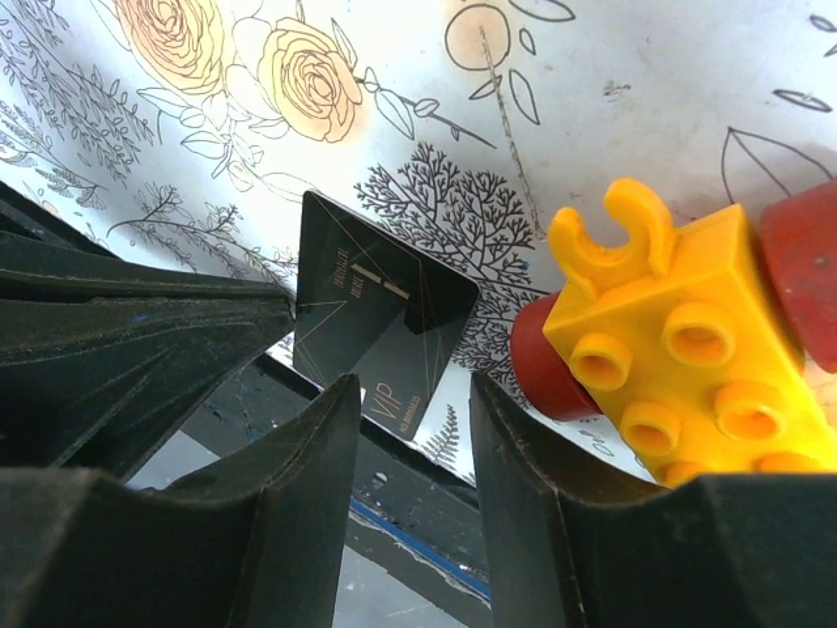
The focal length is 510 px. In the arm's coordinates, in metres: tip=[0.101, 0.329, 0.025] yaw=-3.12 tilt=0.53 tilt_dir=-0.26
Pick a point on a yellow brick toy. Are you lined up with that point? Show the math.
Yellow brick toy: pixel (667, 323)
Where the gripper would land: (429, 366)
Gap right in the picture ~ 0.053 m
Gap up in the picture ~ 0.065 m
Picture right, in the arm's axes = (cos(yaw), sin(yaw)) = (cos(-3.12), sin(-3.12)) = (-1.000, -0.022)
Picture up, in the arm's axes = (-sin(yaw), cos(yaw)) = (0.022, -1.000)
Move = gap right * picture right + gap up * picture up = 0.053 * (-1.000, -0.022) + 0.065 * (0.022, -1.000) = (-0.052, -0.066) m
Goal = tip + move = (0.101, 0.329) + (-0.052, -0.066) = (0.049, 0.263) m
Distance to move = sqrt((-0.052)**2 + (-0.066)**2) = 0.084 m
Lined up (within 0.02 m)? 0.084 >= 0.02, so no
